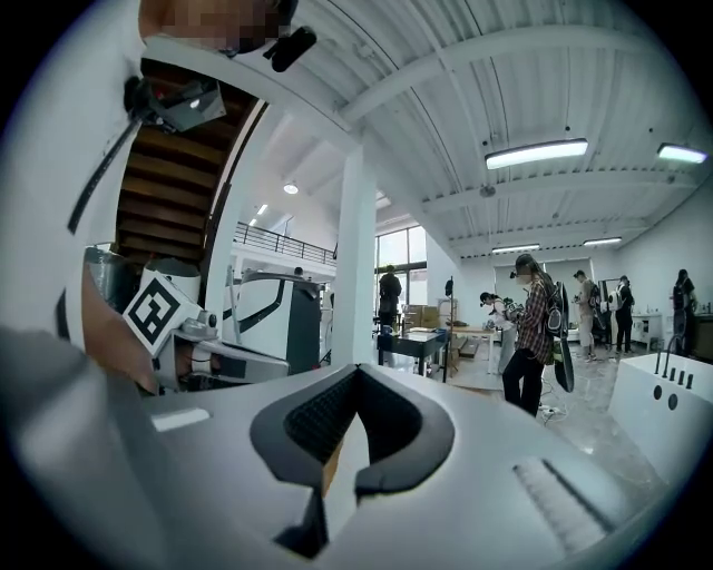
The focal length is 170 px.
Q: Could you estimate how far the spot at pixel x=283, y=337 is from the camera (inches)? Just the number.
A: 46.6
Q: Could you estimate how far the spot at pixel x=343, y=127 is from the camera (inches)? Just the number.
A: 46.7
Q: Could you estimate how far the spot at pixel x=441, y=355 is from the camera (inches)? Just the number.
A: 115.5
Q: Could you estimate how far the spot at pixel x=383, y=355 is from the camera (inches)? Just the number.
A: 66.2
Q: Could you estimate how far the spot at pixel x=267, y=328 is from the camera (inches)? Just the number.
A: 44.2
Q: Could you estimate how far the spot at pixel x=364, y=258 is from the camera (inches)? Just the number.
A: 49.4
